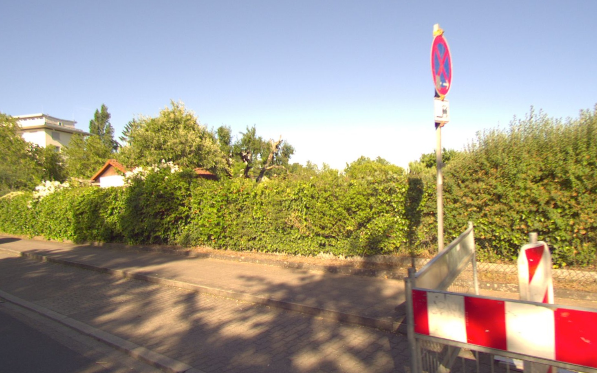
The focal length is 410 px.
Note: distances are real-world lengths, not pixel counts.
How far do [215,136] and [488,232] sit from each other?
45.1 feet

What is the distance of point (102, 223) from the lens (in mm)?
12599

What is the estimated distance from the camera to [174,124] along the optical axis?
50.2 ft

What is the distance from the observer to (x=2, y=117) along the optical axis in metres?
61.2

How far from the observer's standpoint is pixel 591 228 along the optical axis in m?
5.15

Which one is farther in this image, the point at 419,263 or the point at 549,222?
the point at 419,263

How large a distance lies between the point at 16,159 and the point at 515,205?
62484mm

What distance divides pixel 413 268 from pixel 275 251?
3113 mm

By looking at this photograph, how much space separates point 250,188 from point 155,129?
23.1ft

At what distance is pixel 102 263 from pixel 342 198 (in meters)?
6.15

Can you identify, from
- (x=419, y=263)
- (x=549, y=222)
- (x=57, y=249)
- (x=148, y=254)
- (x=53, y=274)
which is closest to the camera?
(x=549, y=222)

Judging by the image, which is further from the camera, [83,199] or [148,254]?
[83,199]

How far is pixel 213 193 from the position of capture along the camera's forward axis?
9.71m

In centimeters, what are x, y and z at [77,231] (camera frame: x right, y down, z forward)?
(-793, 155, 1435)

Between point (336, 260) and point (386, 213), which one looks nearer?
point (386, 213)

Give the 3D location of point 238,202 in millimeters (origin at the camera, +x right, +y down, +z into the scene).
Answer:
(-1371, 369, 9267)

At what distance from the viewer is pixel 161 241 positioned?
37.0 feet

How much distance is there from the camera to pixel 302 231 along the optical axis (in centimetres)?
811

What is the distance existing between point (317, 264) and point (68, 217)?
1085 centimetres

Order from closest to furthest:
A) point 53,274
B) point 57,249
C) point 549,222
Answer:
point 549,222 < point 53,274 < point 57,249

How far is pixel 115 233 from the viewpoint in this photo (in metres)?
12.5

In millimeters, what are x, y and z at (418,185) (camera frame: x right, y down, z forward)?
(1925, -10, 6587)

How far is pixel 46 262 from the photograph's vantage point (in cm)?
1106
